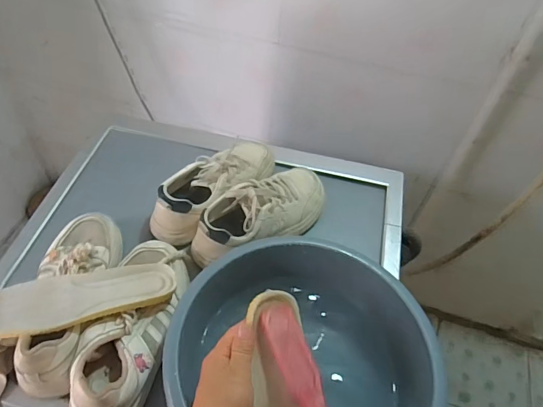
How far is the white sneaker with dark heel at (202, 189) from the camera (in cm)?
67.2
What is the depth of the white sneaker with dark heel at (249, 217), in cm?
64.6
